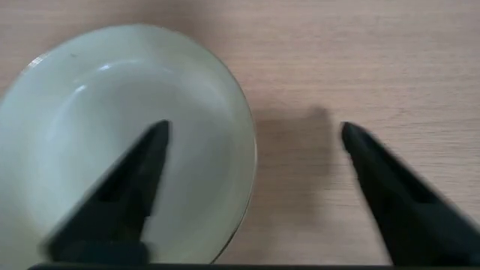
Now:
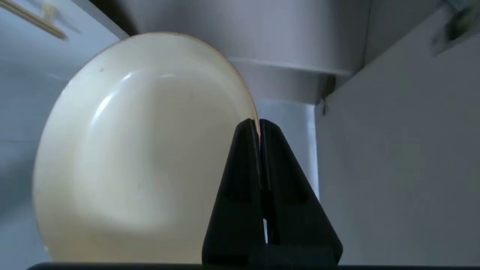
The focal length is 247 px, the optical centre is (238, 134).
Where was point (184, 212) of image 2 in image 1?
out of view
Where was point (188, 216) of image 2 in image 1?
out of view
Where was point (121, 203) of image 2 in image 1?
out of view
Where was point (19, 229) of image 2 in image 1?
out of view
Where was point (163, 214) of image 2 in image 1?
out of view
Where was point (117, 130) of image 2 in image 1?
out of view
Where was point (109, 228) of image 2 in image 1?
out of view
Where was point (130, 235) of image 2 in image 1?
out of view
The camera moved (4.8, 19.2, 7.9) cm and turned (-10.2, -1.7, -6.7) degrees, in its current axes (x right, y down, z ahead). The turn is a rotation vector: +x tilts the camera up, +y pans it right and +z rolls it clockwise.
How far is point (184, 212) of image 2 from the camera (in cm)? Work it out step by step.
In image 1: out of view, so can't triangulate
Depth by eye ≈ 16.4 cm
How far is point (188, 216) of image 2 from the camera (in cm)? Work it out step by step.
In image 1: out of view, so can't triangulate
Depth by eye ≈ 16.2 cm
